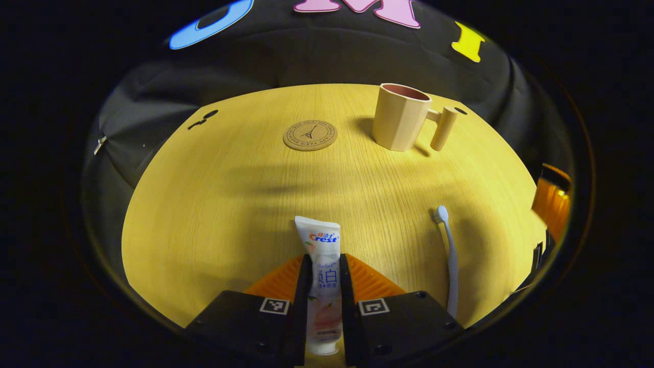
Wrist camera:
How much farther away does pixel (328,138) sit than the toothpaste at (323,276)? 150mm
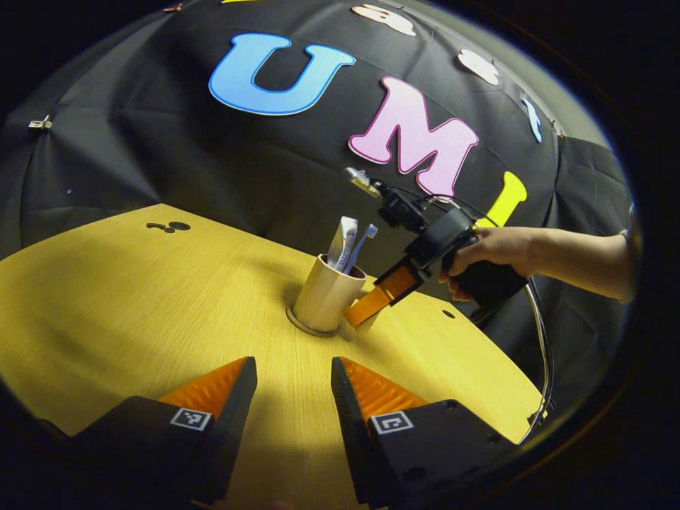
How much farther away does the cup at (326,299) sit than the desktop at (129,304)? 129mm
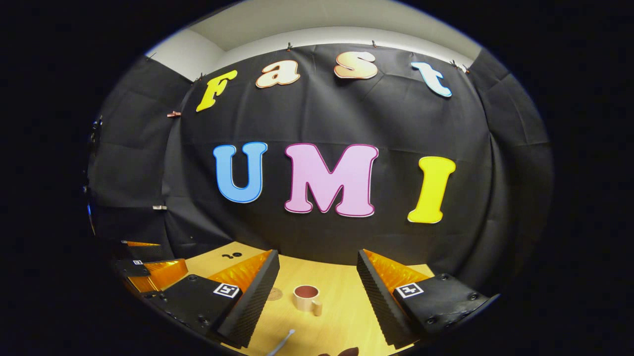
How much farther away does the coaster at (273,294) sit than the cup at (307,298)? 82mm
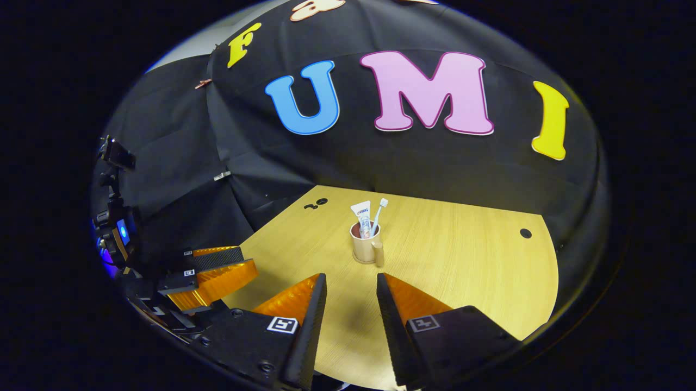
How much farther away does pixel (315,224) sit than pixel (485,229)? 230mm
